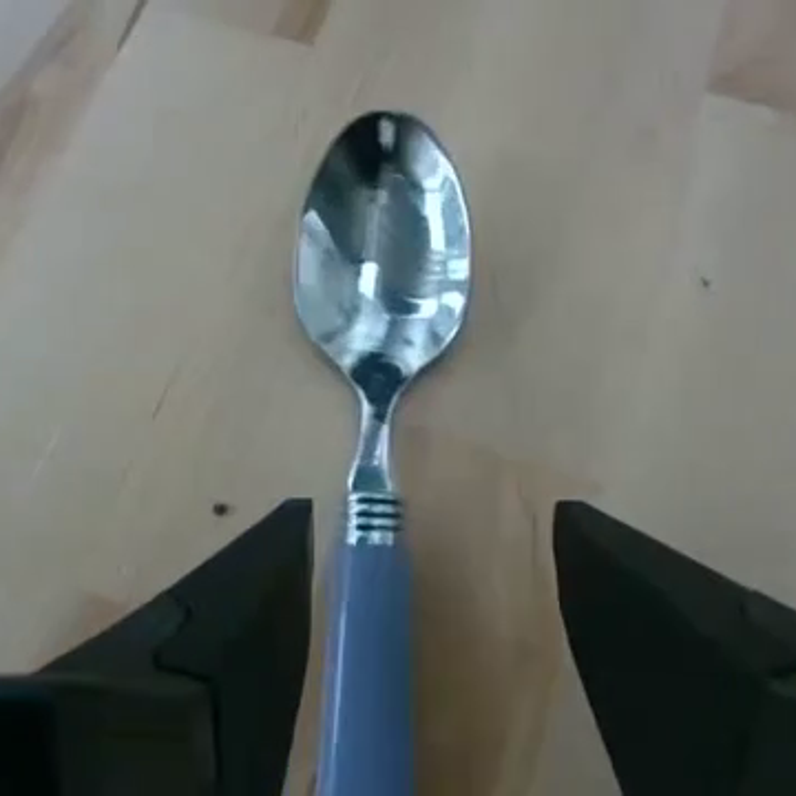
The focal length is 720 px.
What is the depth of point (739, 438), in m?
0.13
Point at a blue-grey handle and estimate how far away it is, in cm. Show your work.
Pixel: (368, 721)
Opposite edges: (330, 644), (410, 644)
Size in pixels = 410 - 330 = 80 px
True size: about 1.3 cm
Distance = focal length * true size / size in pixels = 720 * 1.3 / 80 = 11.7 cm
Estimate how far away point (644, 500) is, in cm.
13.1
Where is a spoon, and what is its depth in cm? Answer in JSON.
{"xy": [381, 246], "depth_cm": 13.8}
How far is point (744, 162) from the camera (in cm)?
15.1
